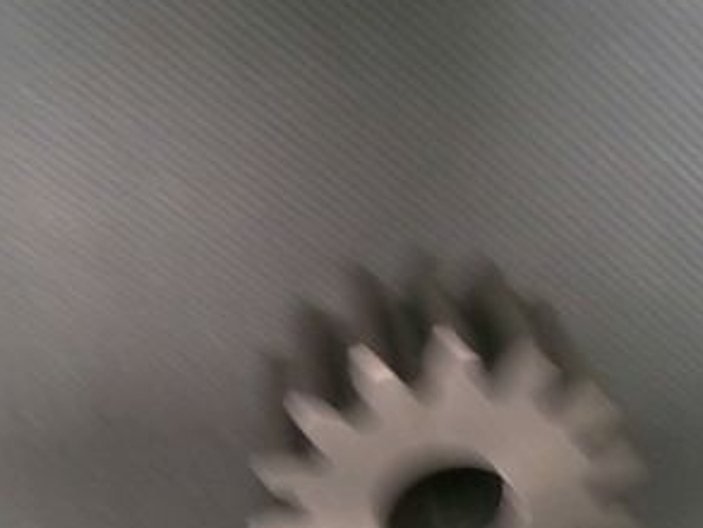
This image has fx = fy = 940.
- Depth estimate for the surface at (x=629, y=162), please. Give it in cm. No need to be exact.
- 11 centimeters
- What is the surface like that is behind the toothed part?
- The toothed part is in front of a plain grey surface with fine diagonal lines.
- How far away does the surface at (x=209, y=406) sit from the point where this was shot in cm? No need to be exact.
- 12 centimeters
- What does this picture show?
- A slightly blurry close-up shows a pale metallic gear with a hole in its center, partly cut off at the bottom of the view, against a grey, finely striped background.
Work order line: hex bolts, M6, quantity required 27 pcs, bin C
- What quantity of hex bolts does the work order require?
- 27 pcs
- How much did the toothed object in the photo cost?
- The photo can't show what it cost, so I can't tell.
- Looking at this photo, what's the depth of the gear at pixel (x=447, y=481) in cm? No need to be exact.
- 11 centimeters
